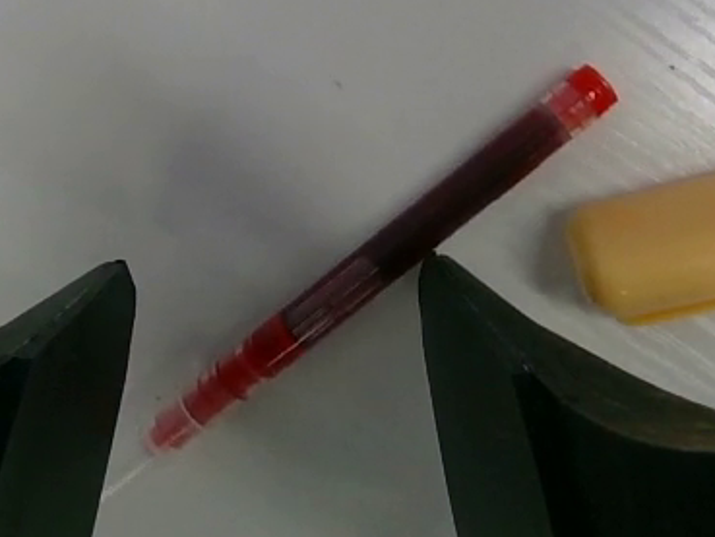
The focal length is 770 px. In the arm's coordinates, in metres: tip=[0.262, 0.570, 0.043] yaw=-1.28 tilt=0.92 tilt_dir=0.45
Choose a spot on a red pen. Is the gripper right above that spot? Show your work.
Red pen: at (386, 258)
Where the gripper would land: (280, 272)
Offset right in the image ~ 0.022 m
Offset up in the image ~ 0.003 m
Image right, in the arm's axes = (cos(yaw), sin(yaw)) = (cos(-1.28), sin(-1.28)) = (0.287, -0.958)
Image up, in the arm's axes = (-sin(yaw), cos(yaw)) = (0.958, 0.287)
Move = offset right * image right + offset up * image up = 0.022 * (0.287, -0.958) + 0.003 * (0.958, 0.287) = (0.009, -0.020) m
Target = tip + move = (0.262, 0.570) + (0.009, -0.020) = (0.271, 0.550) m
Length of the move = sqrt(0.009**2 + (-0.020)**2) = 0.022 m
Lined up (within 0.02 m)? 0.022 >= 0.02, so no
